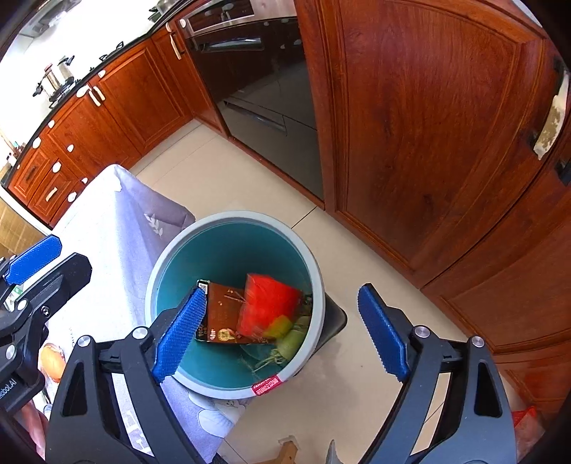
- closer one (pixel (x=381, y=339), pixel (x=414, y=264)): pixel (x=381, y=339)
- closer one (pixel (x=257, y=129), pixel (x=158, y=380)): pixel (x=158, y=380)
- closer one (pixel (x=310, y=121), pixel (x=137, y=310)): pixel (x=137, y=310)
